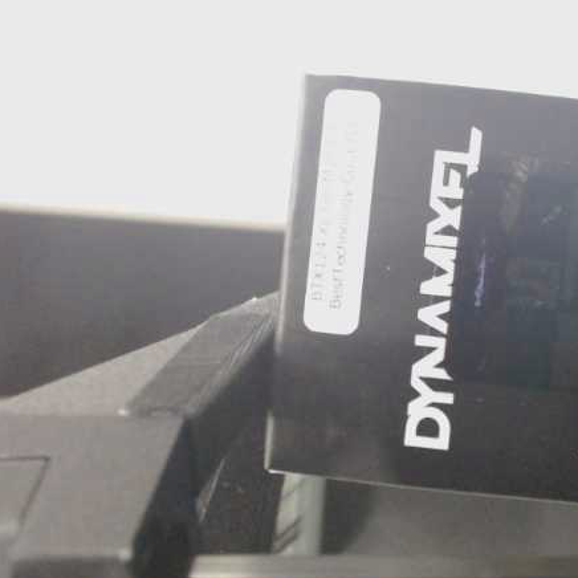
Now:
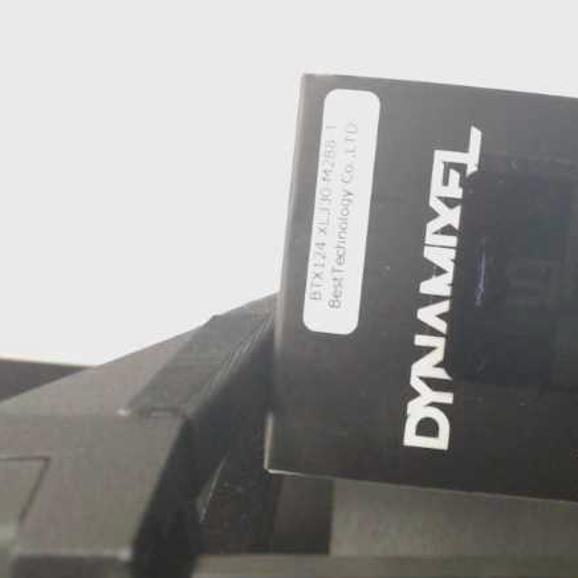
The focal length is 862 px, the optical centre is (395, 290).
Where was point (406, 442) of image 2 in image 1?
moved
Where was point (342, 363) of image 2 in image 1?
moved
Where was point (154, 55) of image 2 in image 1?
out of view
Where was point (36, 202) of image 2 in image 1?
[186, 101]
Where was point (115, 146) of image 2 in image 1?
[253, 60]
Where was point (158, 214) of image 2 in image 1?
[286, 111]
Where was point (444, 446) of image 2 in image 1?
moved
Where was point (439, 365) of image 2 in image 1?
moved
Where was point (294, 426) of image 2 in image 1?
moved
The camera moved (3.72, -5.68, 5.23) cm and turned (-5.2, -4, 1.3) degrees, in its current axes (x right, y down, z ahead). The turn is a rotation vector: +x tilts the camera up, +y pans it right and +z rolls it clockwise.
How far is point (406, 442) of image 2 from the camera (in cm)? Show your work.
In image 1: it moved, so can't triangulate
Depth: about 12.7 cm
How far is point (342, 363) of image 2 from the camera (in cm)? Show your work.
In image 1: it moved, so can't triangulate
Depth: about 12.8 cm
